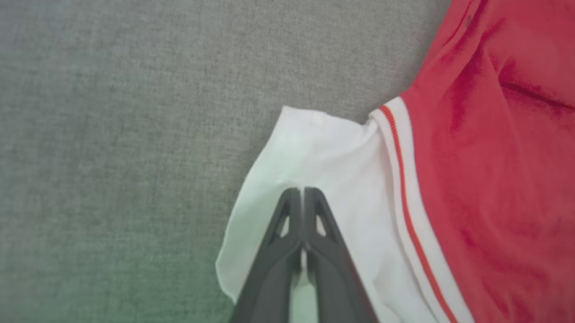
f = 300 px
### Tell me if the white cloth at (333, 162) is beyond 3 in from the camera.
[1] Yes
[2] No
1

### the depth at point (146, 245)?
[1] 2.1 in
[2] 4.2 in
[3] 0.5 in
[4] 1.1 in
2

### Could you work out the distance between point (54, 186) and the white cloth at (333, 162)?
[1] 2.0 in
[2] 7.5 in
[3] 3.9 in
3

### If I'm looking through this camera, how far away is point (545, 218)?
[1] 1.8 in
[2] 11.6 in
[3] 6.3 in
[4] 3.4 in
3

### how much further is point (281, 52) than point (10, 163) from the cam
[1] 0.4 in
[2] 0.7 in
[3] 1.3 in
3

